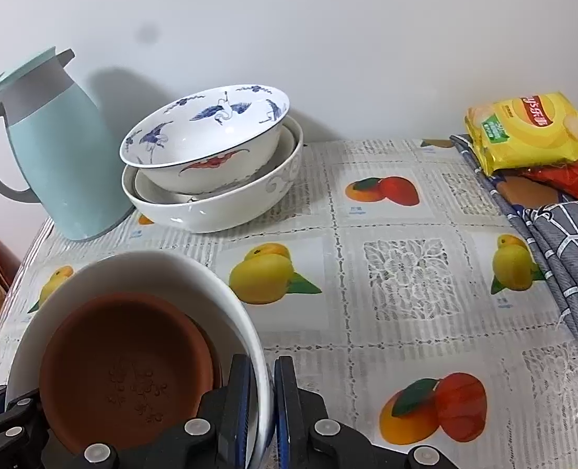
Which is closest to the camera between point (145, 281) and point (134, 435)? Use a full sentence.
Of point (145, 281) and point (134, 435), the shallower in depth is point (134, 435).
Tell me how far it is between point (83, 341) and point (59, 454). No need to be exact. Use a full sentence.
Between point (83, 341) and point (59, 454), the distance is 2 inches.
In this picture, how far from the camera is point (316, 429)? No need to be exact. Use a full sentence.
The distance from the camera to point (316, 429) is 3 inches.
Find which of point (409, 58) and point (83, 341) lies farther from the camera. Use a full sentence.
For point (409, 58) versus point (83, 341), the deeper object is point (409, 58).
How far into the scene is point (59, 454), counting from the camera? No need to be exact. Use a full sentence.
Along the camera's viewing axis, point (59, 454) is 3 inches out.
